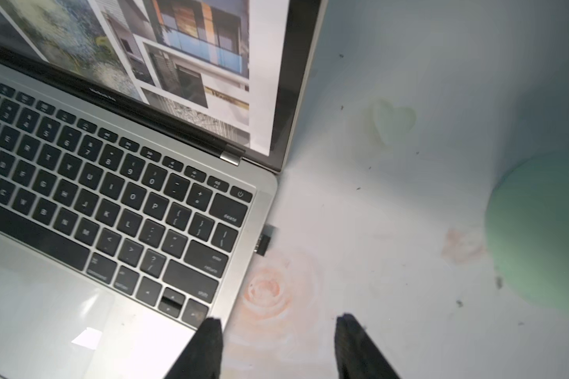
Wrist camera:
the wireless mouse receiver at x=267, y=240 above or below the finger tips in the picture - Above.
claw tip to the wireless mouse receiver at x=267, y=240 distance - 11 centimeters.
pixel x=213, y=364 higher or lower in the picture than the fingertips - Lower.
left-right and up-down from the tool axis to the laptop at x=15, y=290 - 20 centimeters left and 8 centimeters down.
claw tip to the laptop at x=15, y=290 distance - 23 centimeters.
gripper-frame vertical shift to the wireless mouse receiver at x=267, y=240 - 4 centimeters down.
